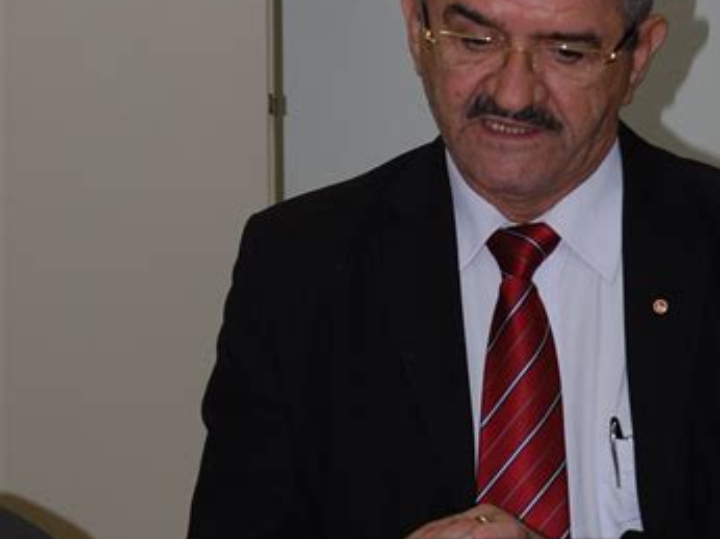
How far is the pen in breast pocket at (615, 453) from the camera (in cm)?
292.1
